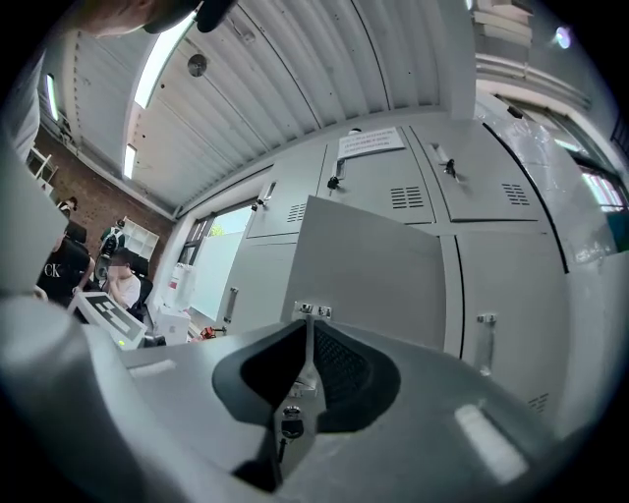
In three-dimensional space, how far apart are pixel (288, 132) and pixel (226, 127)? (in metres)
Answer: 0.766
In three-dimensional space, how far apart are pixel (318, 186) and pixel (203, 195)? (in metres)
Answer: 3.029
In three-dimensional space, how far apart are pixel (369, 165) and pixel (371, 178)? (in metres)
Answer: 0.058
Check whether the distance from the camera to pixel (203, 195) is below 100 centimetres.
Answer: No.
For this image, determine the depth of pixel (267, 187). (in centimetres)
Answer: 58.5
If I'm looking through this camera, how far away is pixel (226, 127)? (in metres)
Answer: 1.317
